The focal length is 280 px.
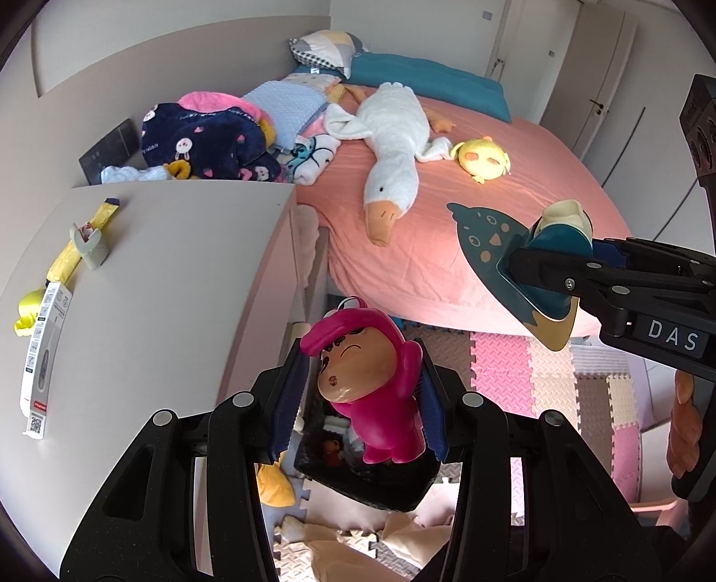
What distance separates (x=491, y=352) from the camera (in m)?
1.009

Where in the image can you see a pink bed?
(445, 216)

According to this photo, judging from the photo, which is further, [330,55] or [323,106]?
[330,55]

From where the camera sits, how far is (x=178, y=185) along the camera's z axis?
0.945 ft

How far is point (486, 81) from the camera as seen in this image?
1371 mm

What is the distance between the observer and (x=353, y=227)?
707mm

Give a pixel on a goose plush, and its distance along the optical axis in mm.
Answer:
(390,146), 746 mm

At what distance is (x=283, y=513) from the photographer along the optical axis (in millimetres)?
643

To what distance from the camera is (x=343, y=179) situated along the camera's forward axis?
752 mm

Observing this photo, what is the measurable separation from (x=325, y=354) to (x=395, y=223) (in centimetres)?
65.3

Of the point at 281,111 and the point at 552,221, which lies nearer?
the point at 552,221

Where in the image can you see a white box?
[43, 359]

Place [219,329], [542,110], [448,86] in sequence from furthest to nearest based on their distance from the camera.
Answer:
[542,110]
[448,86]
[219,329]

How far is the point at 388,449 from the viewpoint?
9.3cm

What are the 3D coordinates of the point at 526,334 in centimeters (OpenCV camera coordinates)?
(70.5, 18.7, 101.2)

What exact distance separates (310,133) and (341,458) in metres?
0.999

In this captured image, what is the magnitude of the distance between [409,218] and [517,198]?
18.94 inches

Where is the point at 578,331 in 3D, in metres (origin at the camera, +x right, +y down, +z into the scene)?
(0.970, 0.185, 0.938)

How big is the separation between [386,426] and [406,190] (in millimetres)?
642

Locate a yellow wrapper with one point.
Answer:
[63,264]

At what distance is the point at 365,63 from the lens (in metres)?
1.284

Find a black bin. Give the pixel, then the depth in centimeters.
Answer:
[359, 476], 70.0 centimeters
